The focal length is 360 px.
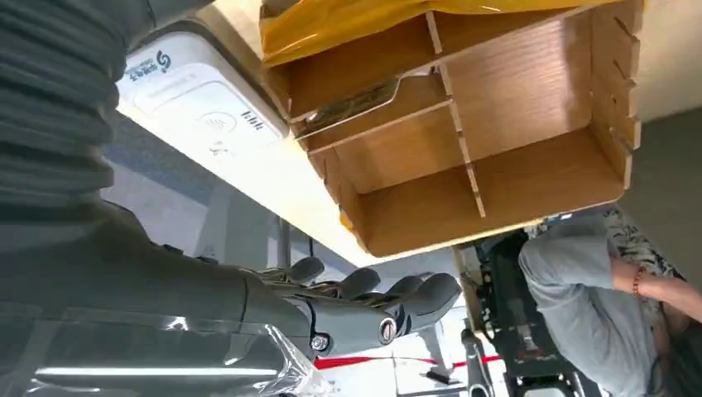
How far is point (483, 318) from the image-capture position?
6.539 feet

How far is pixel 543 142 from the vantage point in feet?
0.92

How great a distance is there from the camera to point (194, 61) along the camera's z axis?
9.48 inches

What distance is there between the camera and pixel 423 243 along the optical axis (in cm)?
28.3

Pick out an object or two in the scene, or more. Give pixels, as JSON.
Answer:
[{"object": "card", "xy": [349, 104]}]

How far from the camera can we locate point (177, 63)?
241 millimetres

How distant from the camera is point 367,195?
0.32 metres

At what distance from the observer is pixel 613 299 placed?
2.162 ft

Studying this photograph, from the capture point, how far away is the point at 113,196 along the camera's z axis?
1.79 m
